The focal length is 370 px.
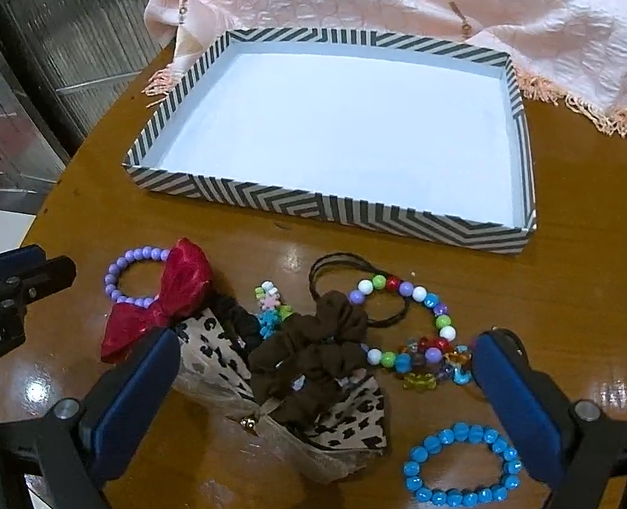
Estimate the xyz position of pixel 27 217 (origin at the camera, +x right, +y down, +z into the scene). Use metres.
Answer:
(-1.539, -0.162, 1.516)

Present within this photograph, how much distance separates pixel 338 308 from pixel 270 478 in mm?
112

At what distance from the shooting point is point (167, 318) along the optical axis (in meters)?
0.218

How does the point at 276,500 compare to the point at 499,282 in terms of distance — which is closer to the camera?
the point at 276,500

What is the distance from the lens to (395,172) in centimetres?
28.4

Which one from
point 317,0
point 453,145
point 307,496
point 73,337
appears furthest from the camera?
point 317,0

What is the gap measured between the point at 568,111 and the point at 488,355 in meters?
0.357

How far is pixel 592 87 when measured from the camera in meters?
0.288

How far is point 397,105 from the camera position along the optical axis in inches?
12.67

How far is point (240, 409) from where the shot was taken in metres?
0.189

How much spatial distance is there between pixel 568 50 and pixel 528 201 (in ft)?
0.778

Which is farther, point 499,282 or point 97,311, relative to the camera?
point 97,311

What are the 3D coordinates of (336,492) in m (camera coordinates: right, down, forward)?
(0.012, 0.138, 0.179)

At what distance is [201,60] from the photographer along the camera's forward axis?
34.9 cm

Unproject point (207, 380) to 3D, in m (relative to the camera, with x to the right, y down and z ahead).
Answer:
(-0.060, 0.072, 0.193)

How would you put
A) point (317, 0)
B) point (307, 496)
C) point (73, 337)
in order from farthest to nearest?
point (317, 0)
point (73, 337)
point (307, 496)

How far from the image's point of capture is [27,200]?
157.9cm

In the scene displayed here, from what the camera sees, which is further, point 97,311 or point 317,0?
point 317,0

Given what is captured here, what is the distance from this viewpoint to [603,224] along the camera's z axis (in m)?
0.235

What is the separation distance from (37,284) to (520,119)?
1.175 ft

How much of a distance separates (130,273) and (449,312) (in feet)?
0.795

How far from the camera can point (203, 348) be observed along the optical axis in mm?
198

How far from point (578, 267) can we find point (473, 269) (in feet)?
0.292
